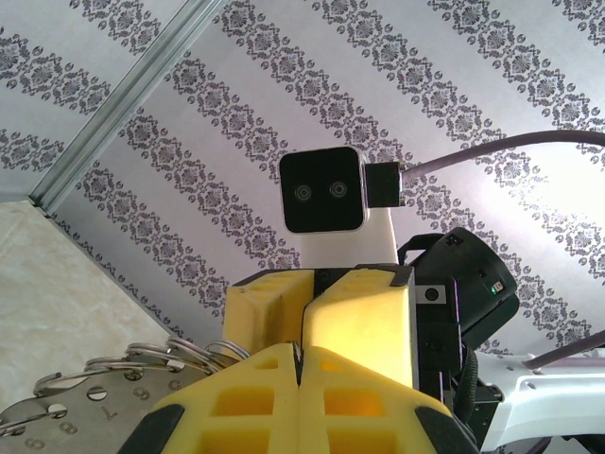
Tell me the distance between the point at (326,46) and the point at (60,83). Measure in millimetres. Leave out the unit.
429

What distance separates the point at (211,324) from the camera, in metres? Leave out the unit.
0.713

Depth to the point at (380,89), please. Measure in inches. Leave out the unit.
25.6

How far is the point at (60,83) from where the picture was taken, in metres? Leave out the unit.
0.548

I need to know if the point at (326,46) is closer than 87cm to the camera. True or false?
True

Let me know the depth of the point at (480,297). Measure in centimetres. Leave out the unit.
22.7

